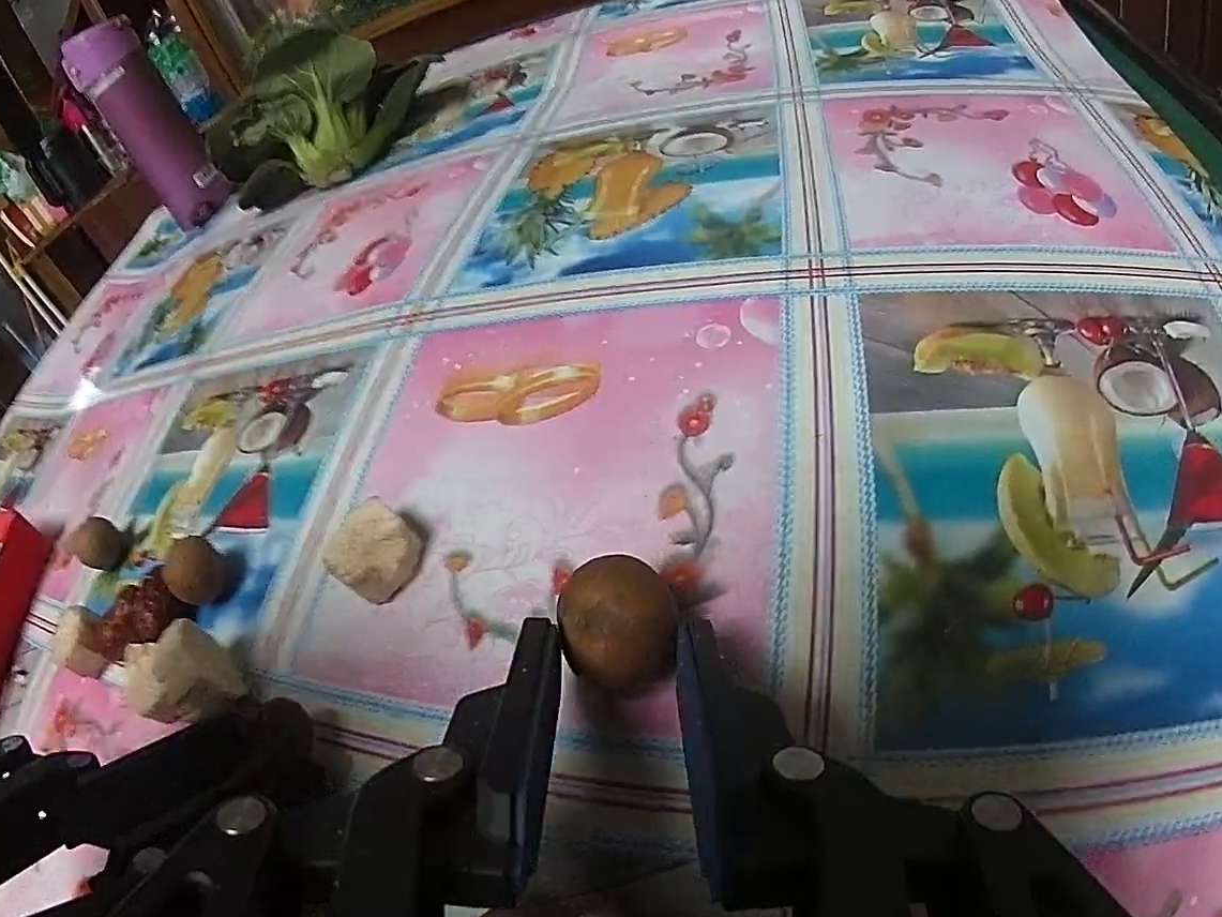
> to bring the pale fruit chunk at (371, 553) to the purple flask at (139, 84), closer to camera or farther from camera?
Farther.
> quick one: in the image, would the brown round fruit at (615, 601) go down or up to get to the purple flask?
Up.
> From the camera's point of view, does the brown round fruit at (615, 601) need to move closer or farther to get to the purple flask?
Farther.
> Toward the purple flask, does the pale fruit chunk need to move up or down in the image?
Up.
> Which direction, right or left, would a robot push the purple flask to get it to the pale fruit chunk?
Right.
> right or left: where does the purple flask have to go to get to the brown round fruit at (615, 601)?
Right.
